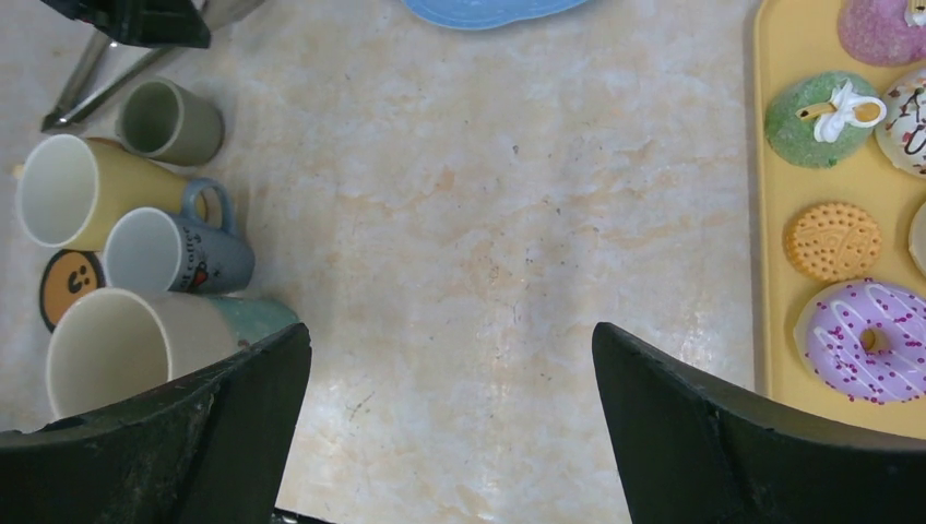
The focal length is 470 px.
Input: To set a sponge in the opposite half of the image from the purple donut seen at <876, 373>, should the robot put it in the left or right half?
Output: left
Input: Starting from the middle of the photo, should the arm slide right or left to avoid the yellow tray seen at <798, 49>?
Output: left
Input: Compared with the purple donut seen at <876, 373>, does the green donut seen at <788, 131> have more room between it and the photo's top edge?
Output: no
